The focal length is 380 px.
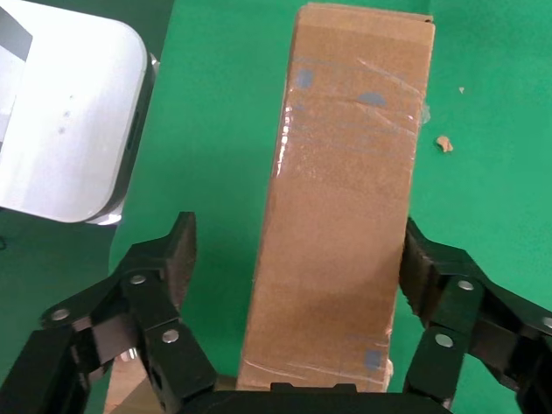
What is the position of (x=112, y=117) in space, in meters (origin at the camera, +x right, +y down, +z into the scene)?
(-0.314, -0.171, 0.728)

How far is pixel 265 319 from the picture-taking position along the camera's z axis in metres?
0.132

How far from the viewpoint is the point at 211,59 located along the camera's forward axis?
1.325 feet

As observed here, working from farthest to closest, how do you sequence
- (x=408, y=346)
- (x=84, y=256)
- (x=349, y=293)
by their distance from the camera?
(x=84, y=256)
(x=408, y=346)
(x=349, y=293)

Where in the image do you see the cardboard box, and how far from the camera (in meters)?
[345, 199], 0.133 meters

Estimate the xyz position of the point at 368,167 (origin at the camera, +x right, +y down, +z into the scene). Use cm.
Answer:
(3.2, -1.4, 13.4)

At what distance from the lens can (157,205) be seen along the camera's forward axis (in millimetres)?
392

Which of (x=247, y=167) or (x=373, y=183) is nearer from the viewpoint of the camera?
(x=373, y=183)

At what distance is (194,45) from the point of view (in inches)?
16.03

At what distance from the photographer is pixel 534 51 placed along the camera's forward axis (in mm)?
376

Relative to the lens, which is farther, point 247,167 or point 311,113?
point 247,167

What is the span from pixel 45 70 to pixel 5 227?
59.9cm

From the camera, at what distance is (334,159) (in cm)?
13.4

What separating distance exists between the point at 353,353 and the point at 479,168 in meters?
0.309

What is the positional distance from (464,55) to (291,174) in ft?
1.109

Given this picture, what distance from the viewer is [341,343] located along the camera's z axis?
13.1cm

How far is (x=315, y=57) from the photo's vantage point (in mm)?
136

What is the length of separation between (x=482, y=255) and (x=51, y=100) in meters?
0.787
